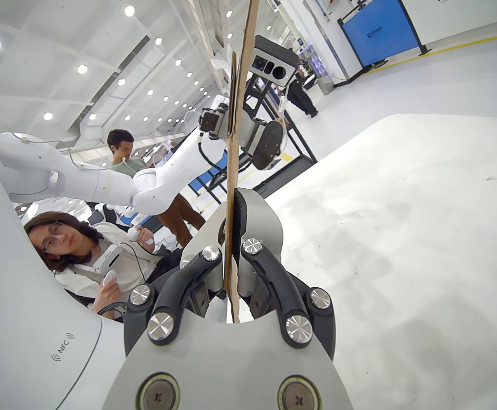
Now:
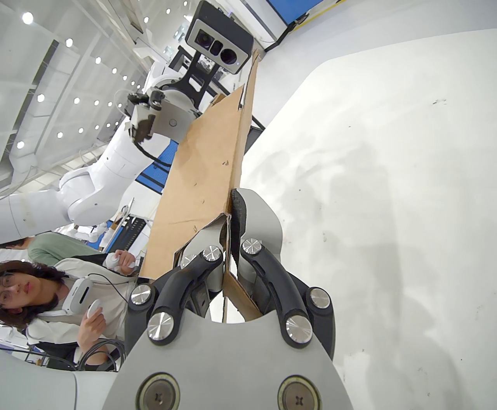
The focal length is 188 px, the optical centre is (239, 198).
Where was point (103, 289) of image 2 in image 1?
[129, 259]
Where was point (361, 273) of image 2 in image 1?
[381, 309]
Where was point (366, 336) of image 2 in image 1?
[372, 364]
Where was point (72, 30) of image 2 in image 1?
[164, 30]
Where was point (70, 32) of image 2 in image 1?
[161, 32]
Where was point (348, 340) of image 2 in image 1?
[355, 363]
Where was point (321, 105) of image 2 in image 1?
[377, 153]
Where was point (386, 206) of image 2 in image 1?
[419, 258]
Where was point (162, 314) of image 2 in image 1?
on the gripper
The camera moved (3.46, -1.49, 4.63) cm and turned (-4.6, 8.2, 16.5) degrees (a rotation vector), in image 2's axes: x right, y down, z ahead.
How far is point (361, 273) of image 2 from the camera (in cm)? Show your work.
In image 1: (381, 309)
Lens distortion: too large to triangulate
Depth by eye ≈ 19.1 cm
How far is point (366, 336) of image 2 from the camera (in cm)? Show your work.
In image 1: (372, 364)
Lens distortion: too large to triangulate
Depth by eye ≈ 16.0 cm
